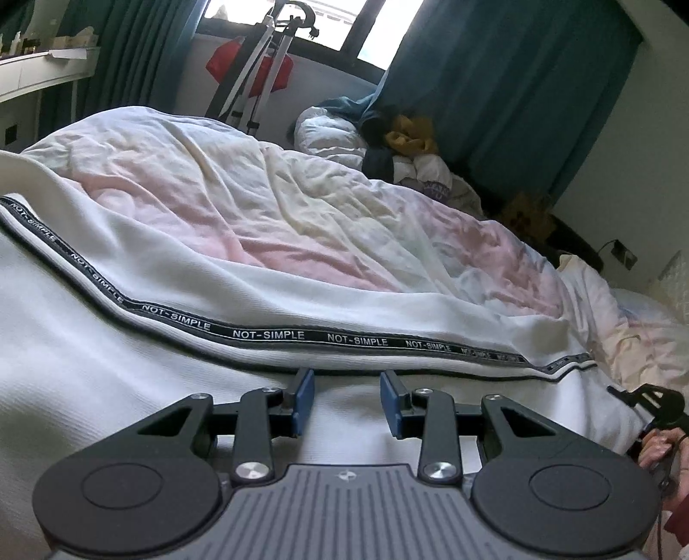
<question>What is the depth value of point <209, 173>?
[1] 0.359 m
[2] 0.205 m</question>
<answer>1</answer>
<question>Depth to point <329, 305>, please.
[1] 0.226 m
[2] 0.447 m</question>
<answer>1</answer>
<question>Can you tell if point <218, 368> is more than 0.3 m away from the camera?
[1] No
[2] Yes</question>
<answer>1</answer>
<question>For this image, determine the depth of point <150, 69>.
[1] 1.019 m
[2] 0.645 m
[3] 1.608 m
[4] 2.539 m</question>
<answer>1</answer>
